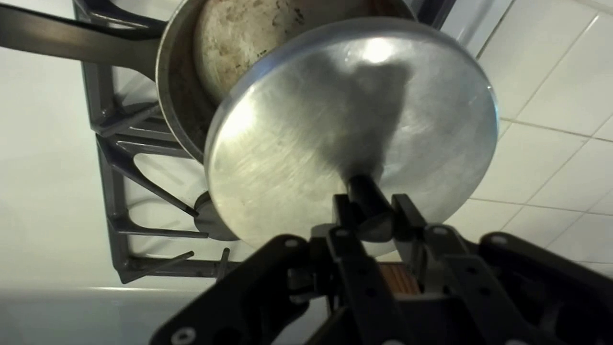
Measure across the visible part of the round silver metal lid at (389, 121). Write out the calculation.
Actual size: about 14.1 cm
Endpoints: (206, 146), (496, 107)
Apparent size = sqrt((496 - 206)^2 + (146 - 107)^2) = 293 px
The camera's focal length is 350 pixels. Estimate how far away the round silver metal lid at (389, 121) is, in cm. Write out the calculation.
Distance = focal length * actual size / apparent size = 350 * 14.1 / 293 = 16.8 cm
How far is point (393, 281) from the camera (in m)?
0.503
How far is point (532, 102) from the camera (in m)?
0.357
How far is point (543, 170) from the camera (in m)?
0.430
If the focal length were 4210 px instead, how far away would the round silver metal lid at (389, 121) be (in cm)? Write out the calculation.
Distance = focal length * actual size / apparent size = 4210 * 14.1 / 293 = 202.6 cm
